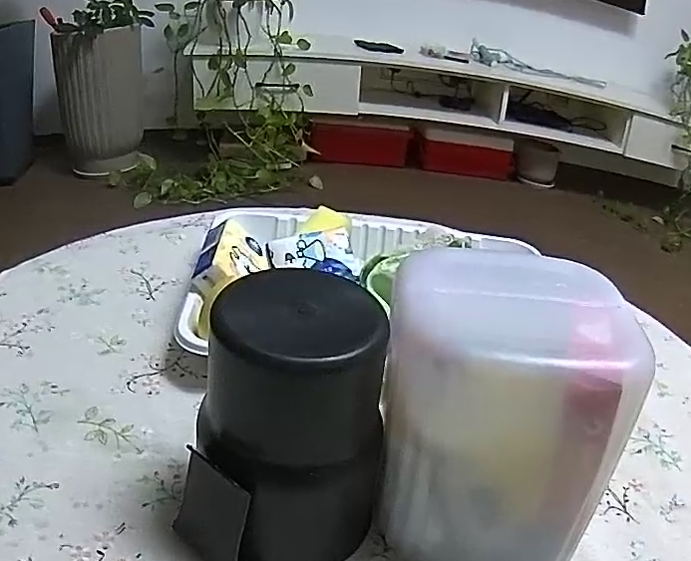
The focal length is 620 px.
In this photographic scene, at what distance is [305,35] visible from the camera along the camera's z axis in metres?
2.026

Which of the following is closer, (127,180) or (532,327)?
(532,327)

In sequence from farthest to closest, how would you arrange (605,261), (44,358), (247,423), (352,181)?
(352,181) → (605,261) → (44,358) → (247,423)

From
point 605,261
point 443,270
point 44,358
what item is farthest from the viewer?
point 605,261

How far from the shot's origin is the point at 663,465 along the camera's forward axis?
0.343 m

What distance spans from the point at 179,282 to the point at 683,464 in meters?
0.382

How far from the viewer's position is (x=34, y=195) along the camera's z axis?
1.742 metres

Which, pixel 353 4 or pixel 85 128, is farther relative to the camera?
pixel 353 4

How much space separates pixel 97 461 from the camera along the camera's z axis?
11.42 inches

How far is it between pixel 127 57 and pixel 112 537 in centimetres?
174.6

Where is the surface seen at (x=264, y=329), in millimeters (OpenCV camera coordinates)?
(-29, 17, 218)

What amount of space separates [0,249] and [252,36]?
0.968 meters

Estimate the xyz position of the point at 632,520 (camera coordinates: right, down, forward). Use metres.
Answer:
(0.168, 0.123, 0.302)

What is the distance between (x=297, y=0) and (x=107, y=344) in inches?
75.00

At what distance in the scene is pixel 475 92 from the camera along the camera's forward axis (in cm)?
212.8

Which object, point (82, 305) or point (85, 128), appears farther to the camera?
point (85, 128)

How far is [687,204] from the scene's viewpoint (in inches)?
88.51

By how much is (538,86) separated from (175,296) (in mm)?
1812

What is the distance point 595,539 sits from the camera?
0.942ft

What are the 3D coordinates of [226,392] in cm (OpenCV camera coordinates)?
(-4.3, 4.1, 22.0)

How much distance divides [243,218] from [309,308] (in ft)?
0.941

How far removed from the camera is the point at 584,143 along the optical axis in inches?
80.99

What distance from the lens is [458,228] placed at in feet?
5.781
